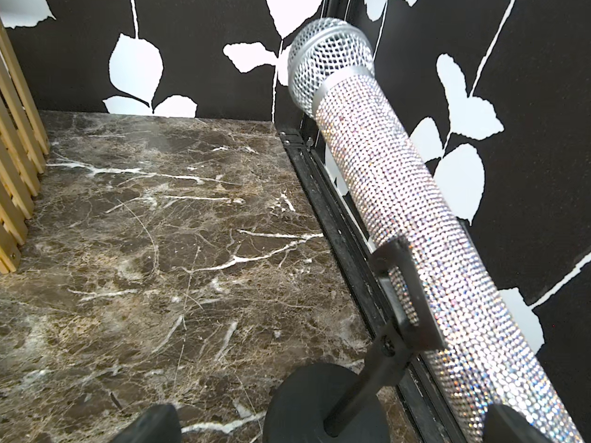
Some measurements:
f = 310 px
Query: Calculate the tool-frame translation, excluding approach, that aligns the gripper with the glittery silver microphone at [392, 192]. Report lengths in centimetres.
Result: right 2.9, up 4.1
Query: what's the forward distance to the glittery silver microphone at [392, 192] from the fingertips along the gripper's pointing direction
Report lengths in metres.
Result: 0.075
